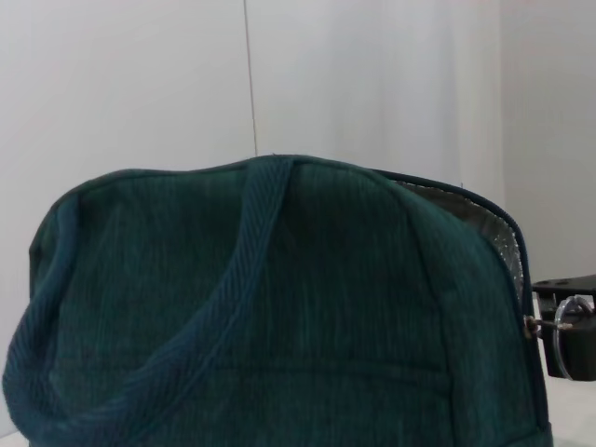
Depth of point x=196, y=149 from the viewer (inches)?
About 23.3 in from the camera.
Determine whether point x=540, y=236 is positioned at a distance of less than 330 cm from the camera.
yes
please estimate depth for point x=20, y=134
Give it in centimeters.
I'd estimate 44.4 cm.
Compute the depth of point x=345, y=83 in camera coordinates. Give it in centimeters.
Point x=345, y=83 sits about 84.1 cm away.
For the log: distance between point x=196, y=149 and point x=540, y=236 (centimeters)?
The distance is about 119.2 cm.
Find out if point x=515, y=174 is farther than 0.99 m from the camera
yes
